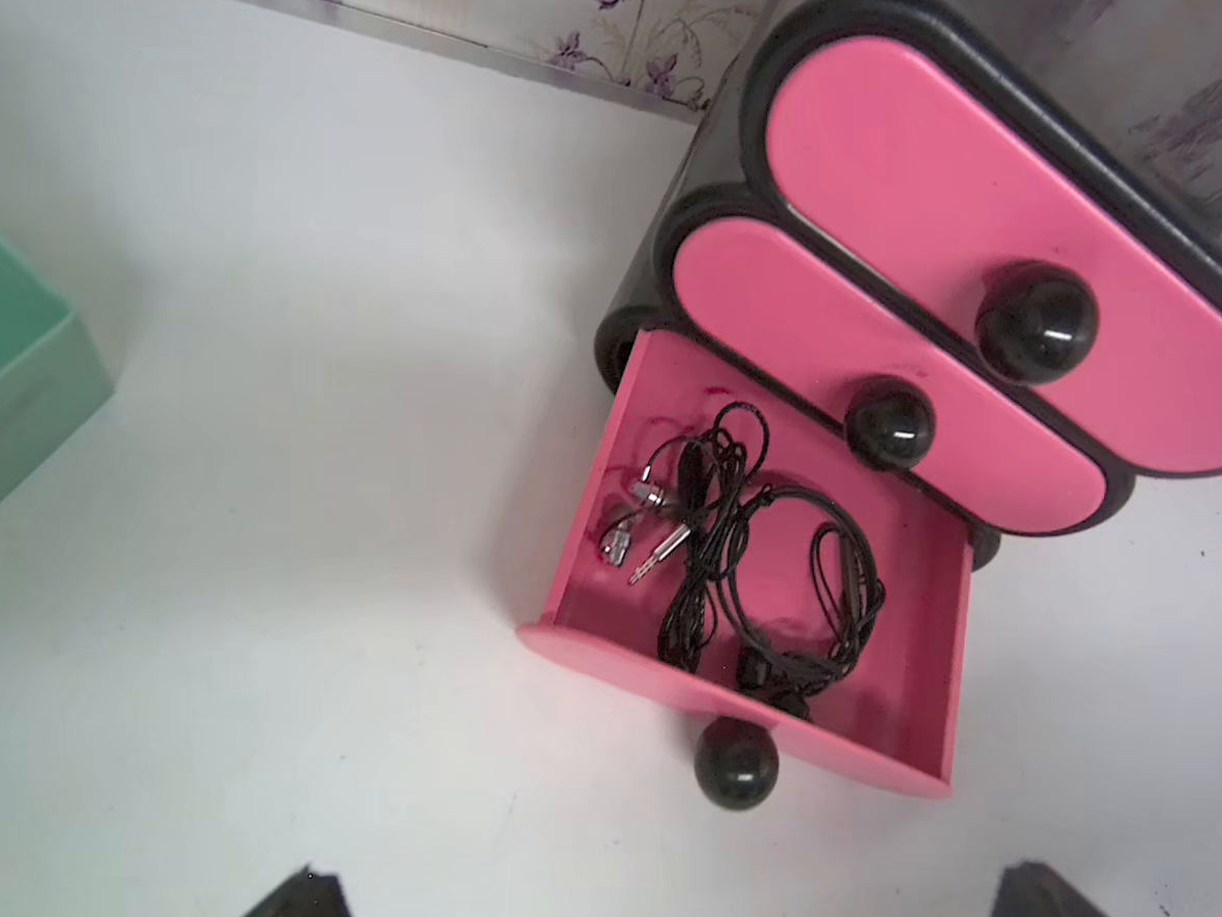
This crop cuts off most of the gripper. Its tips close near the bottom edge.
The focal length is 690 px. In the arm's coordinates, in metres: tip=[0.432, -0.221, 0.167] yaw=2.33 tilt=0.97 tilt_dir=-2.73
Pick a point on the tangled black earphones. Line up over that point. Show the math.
Tangled black earphones: at (729, 549)
Where the gripper would land: (465, 868)
Offset right in the picture ~ 0.086 m
Offset up in the picture ~ 0.106 m
Picture right, in the arm's axes = (cos(yaw), sin(yaw)) = (cos(2.33), sin(2.33)) = (-0.688, 0.725)
Picture up, in the arm's axes = (-sin(yaw), cos(yaw)) = (-0.725, -0.688)
Move = offset right * picture right + offset up * picture up = 0.086 * (-0.688, 0.725) + 0.106 * (-0.725, -0.688) = (-0.136, -0.011) m
New position = tip + move = (0.432, -0.221) + (-0.136, -0.011) = (0.296, -0.232) m
Distance to move = sqrt((-0.136)**2 + (-0.011)**2) = 0.136 m
Lined up already (within 0.02 m)? 0.136 >= 0.02, so no
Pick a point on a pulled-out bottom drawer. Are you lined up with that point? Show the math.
Pulled-out bottom drawer: at (920, 593)
Where the gripper would land: (465, 868)
Offset right in the picture ~ 0.193 m
Offset up in the picture ~ 0.106 m
Picture right, in the arm's axes = (cos(yaw), sin(yaw)) = (cos(2.33), sin(2.33)) = (-0.688, 0.725)
Picture up, in the arm's axes = (-sin(yaw), cos(yaw)) = (-0.725, -0.688)
Move = offset right * picture right + offset up * picture up = 0.193 * (-0.688, 0.725) + 0.106 * (-0.725, -0.688) = (-0.210, 0.067) m
New position = tip + move = (0.432, -0.221) + (-0.210, 0.067) = (0.222, -0.154) m
Distance to move = sqrt((-0.210)**2 + 0.067**2) = 0.220 m
Lined up (within 0.02 m)? 0.220 >= 0.02, so no
